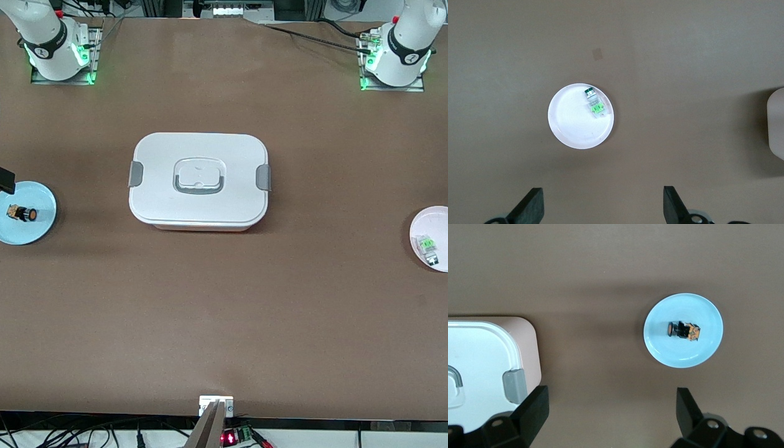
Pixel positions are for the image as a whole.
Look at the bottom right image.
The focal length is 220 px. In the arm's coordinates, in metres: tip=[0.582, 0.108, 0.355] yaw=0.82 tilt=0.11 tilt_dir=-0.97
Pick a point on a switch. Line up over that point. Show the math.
Switch: pixel (684, 330)
Where the gripper would land: (626, 304)
Offset right in the picture ≈ 0.130 m
Offset up in the picture ≈ -0.053 m
Picture right, in the arm's axes = (cos(yaw), sin(yaw)) = (cos(0.82), sin(0.82)) = (0.682, 0.731)
Picture up, in the arm's axes = (-sin(yaw), cos(yaw)) = (-0.731, 0.682)
Move = offset right · picture right + offset up · picture up = 0.130 · (0.682, 0.731) + (-0.053) · (-0.731, 0.682) = (0.127, 0.059) m
Target = tip + move = (0.582, 0.108) + (0.127, 0.059) = (0.709, 0.167) m
Distance to move = √(0.127² + 0.059²) = 0.140 m
Lined up before the move (within 0.02 m)? 0.140 ≥ 0.02, so no
